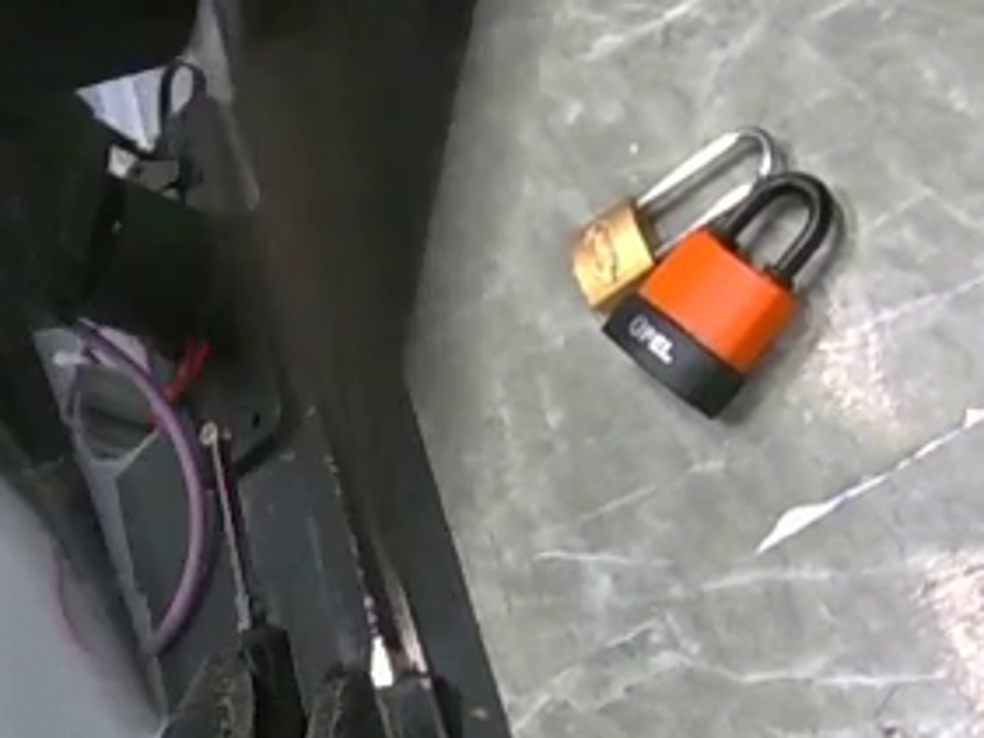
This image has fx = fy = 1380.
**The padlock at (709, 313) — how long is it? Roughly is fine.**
That's around 72 millimetres.

